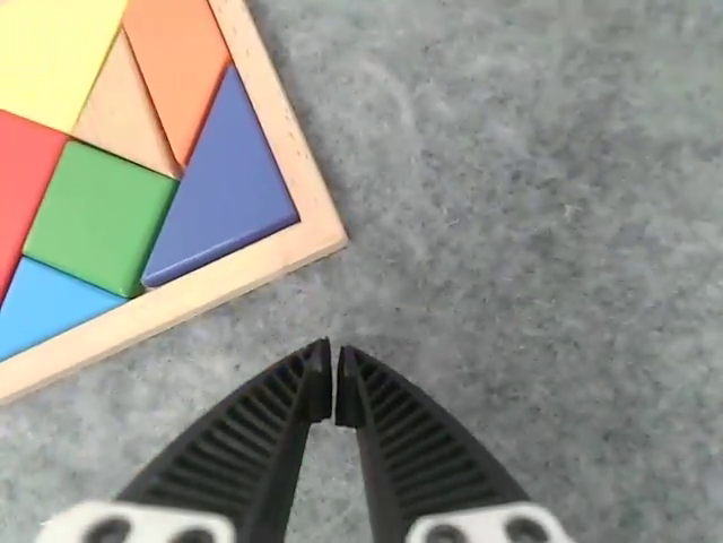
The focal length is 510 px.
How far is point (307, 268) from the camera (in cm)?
14.3
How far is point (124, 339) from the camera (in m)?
0.138
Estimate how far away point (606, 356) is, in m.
0.130
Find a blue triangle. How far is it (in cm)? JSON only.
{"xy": [232, 203], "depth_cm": 13.7}
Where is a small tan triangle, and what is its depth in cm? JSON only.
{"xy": [119, 121], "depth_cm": 14.3}
